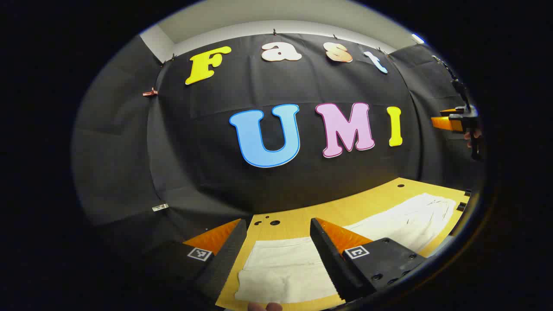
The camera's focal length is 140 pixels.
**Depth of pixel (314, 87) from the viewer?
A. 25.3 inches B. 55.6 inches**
A. 25.3 inches

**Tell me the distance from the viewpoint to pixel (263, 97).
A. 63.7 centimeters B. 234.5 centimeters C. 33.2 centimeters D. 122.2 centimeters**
A. 63.7 centimeters

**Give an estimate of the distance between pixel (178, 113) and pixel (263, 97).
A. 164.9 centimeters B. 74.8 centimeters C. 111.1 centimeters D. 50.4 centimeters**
D. 50.4 centimeters

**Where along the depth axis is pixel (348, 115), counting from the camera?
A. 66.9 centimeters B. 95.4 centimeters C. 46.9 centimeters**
A. 66.9 centimeters

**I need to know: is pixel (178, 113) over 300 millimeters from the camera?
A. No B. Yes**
B. Yes

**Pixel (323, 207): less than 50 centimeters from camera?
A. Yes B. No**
B. No

